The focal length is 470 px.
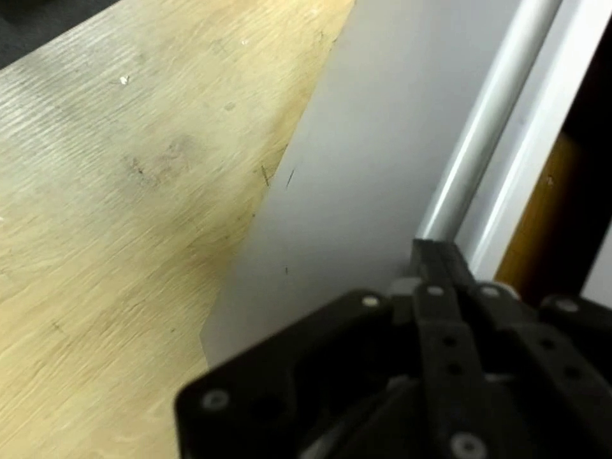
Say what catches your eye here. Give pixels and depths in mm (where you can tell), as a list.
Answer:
- rounded lip (489, 122)
- yellow strip (539, 217): 414 mm

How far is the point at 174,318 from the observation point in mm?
474

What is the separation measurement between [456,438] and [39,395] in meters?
0.476

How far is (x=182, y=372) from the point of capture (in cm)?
48.4

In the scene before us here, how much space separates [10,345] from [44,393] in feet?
0.177

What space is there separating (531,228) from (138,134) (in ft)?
1.213

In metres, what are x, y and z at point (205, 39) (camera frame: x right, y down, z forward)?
(-0.094, -0.179, 0.449)

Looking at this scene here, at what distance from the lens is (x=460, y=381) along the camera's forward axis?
81 mm

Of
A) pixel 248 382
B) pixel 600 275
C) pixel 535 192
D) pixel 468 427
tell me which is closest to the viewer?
pixel 468 427

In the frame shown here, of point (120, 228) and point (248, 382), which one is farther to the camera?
point (120, 228)

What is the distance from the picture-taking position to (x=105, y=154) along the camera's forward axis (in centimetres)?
43.5

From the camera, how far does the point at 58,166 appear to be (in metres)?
0.425

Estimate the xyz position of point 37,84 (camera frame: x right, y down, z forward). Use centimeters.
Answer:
(-22.4, -12.2, 41.2)

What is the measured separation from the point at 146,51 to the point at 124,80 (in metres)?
0.033

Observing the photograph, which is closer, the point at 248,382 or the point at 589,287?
the point at 248,382

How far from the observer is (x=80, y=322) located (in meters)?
0.448

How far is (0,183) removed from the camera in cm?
41.3

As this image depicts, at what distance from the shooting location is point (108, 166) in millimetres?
437
